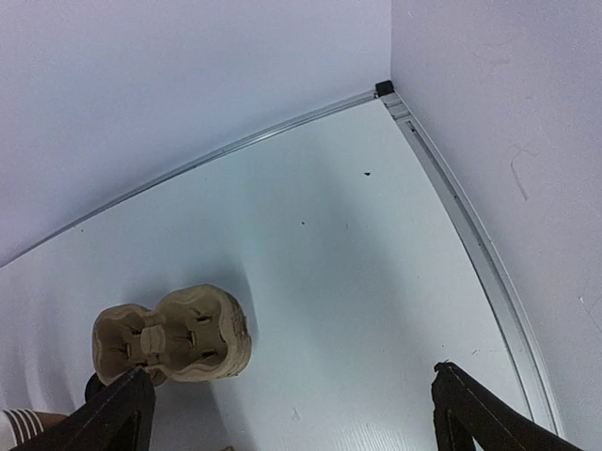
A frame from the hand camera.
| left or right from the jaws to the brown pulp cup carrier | Left. |
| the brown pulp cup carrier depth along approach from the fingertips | 20.5 cm. |
